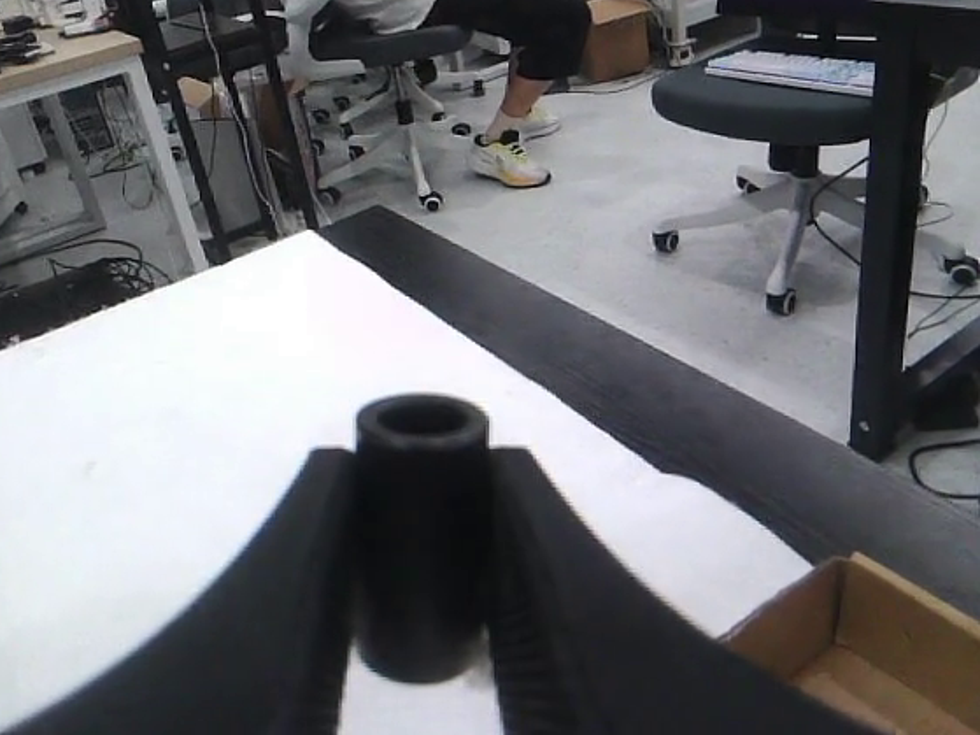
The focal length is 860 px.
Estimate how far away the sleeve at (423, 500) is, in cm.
11.0
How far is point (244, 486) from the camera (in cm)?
46.8
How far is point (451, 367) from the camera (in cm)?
53.3
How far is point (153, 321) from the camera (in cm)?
65.2
